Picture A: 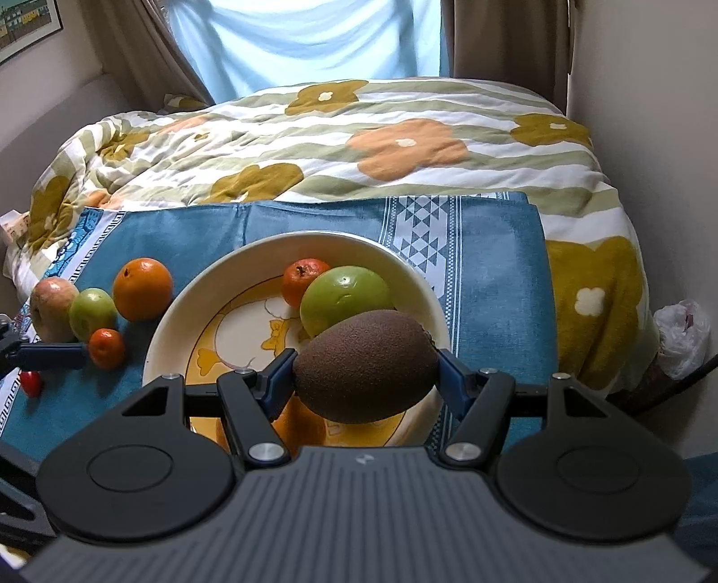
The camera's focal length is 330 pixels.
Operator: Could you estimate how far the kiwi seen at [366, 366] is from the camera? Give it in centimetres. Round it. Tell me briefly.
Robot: Depth: 12 cm.
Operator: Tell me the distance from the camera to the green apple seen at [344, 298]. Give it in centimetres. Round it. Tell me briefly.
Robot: The depth is 18 cm.
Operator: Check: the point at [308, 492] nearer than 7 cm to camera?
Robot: Yes
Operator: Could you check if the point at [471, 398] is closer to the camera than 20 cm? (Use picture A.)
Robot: Yes
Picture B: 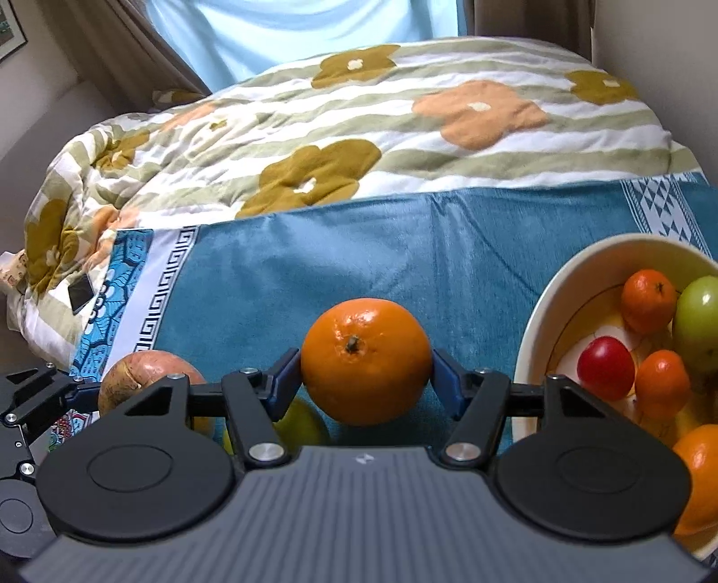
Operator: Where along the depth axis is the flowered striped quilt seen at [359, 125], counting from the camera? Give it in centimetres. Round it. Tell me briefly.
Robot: About 67 cm.
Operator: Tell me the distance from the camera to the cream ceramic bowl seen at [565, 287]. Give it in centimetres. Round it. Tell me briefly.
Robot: 15 cm, roughly.
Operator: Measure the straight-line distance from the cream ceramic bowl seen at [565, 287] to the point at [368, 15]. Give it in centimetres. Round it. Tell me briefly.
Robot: They're about 142 cm apart.
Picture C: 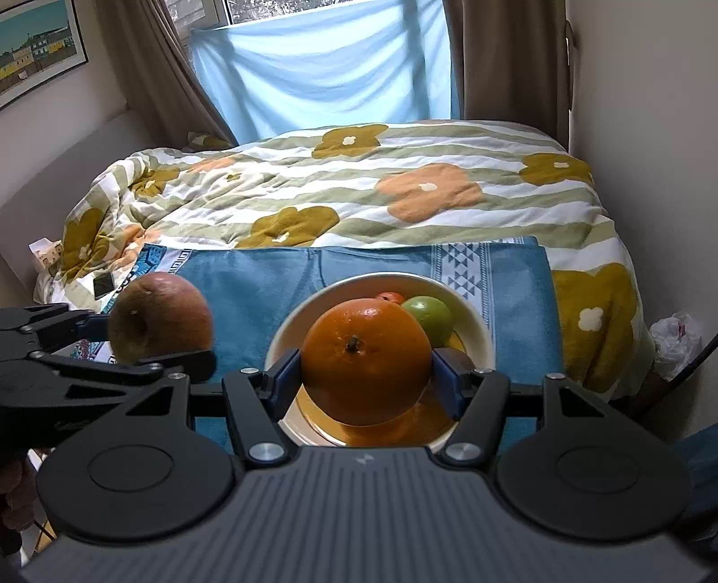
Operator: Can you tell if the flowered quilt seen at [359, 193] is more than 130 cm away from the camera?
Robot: No
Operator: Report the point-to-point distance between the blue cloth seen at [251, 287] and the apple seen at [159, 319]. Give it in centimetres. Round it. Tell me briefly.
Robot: Around 27 cm, point to point.
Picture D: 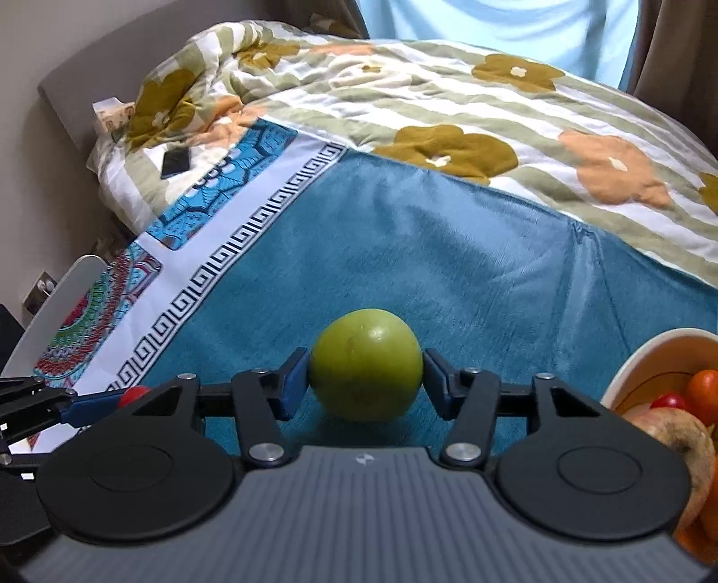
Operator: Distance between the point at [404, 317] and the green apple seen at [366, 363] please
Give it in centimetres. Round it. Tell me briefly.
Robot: 9 cm
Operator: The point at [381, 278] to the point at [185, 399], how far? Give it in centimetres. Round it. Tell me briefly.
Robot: Looks like 16 cm.
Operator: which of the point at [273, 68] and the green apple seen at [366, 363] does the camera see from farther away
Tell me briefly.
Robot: The more distant is the point at [273, 68].
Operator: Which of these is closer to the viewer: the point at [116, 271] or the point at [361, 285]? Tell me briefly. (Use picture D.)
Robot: Closer: the point at [361, 285]
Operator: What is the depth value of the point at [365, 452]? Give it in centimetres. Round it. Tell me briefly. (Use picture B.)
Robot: Roughly 6 cm.
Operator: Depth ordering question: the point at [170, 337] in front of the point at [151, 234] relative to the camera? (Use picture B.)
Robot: Yes
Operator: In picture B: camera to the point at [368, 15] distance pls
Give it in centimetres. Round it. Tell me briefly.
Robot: The point at [368, 15] sits about 107 cm away.
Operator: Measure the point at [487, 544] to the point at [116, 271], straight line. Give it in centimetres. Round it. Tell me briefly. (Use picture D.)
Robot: The distance is about 35 cm.
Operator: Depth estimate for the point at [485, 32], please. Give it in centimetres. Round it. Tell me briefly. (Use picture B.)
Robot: That's 96 cm.
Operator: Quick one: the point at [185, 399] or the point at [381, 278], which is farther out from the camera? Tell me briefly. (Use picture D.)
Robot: My answer is the point at [381, 278].
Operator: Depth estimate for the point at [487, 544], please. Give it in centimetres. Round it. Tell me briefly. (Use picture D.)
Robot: Around 3 cm.
